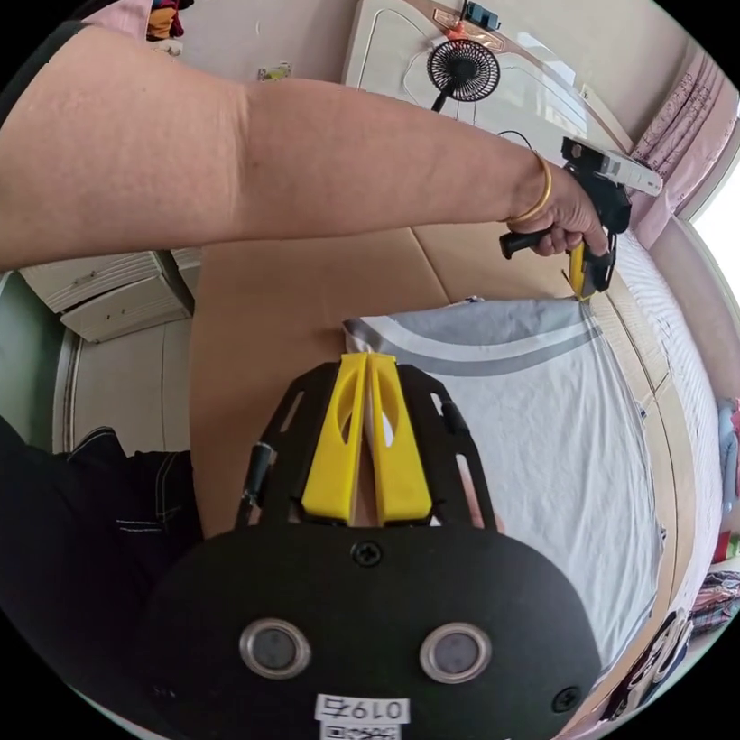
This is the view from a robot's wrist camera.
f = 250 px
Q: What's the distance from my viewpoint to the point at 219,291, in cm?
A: I'd say 27.1 cm.
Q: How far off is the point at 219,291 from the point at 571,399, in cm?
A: About 50.2 cm.
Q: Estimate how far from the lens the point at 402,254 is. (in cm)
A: Somewhere near 34.8 cm.
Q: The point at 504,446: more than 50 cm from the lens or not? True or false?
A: False
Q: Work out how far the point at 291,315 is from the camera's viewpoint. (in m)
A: 0.276 m, roughly.
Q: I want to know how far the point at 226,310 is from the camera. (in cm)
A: I'd estimate 26.3 cm.
